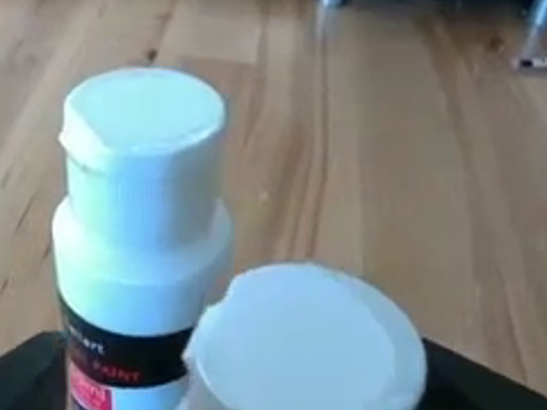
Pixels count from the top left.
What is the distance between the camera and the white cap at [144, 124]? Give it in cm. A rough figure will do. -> 12 cm.
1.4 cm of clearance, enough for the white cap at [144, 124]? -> No.
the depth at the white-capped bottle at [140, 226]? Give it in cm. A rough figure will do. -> 12 cm.
